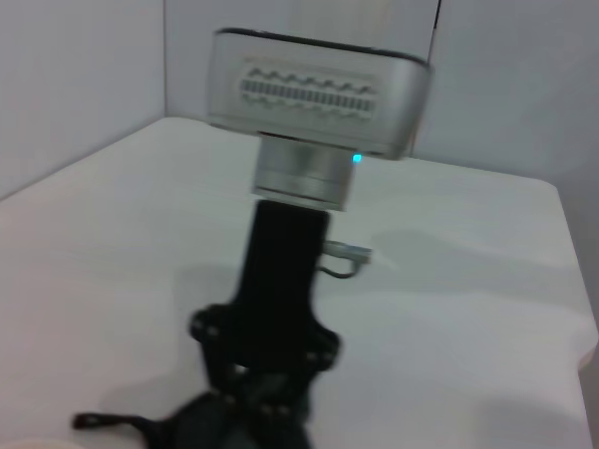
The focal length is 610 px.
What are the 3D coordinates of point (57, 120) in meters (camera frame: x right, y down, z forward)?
(-0.279, -0.121, 0.712)

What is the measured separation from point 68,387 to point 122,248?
7.59 inches

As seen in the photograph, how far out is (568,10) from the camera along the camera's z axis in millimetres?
766

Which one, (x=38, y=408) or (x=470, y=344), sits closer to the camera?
(x=38, y=408)

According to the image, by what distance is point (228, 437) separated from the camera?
1.100 ft

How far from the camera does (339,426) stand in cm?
40.2

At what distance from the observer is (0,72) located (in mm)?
613

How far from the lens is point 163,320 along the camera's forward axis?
1.591 feet

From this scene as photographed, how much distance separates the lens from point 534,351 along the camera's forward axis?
0.498 m

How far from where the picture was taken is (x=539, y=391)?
1.489 ft

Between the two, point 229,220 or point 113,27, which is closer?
point 229,220

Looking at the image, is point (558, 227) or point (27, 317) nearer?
point (27, 317)

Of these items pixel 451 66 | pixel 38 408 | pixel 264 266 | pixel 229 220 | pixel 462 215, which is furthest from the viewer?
pixel 451 66

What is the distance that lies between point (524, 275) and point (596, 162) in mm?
313

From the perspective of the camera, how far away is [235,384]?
350mm

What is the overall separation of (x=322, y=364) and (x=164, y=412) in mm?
116

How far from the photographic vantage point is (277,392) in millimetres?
347

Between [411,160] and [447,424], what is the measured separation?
53.6 cm

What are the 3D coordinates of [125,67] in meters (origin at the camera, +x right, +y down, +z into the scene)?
(-0.234, -0.212, 0.833)

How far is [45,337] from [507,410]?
0.336 meters

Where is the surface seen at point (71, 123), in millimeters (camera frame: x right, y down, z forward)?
(-273, -122, 739)

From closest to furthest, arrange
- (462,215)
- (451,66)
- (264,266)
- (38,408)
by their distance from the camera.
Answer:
(264,266) < (38,408) < (462,215) < (451,66)

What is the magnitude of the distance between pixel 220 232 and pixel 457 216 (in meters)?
0.285
